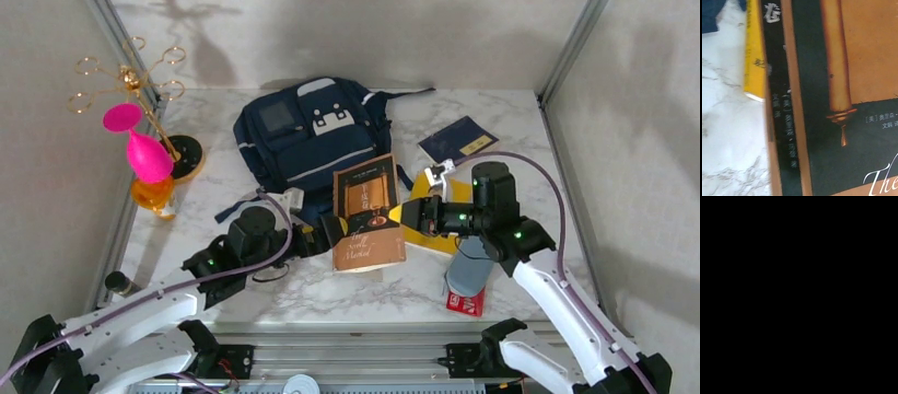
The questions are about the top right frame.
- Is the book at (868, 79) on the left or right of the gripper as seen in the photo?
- right
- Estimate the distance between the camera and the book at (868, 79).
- 4.3 inches
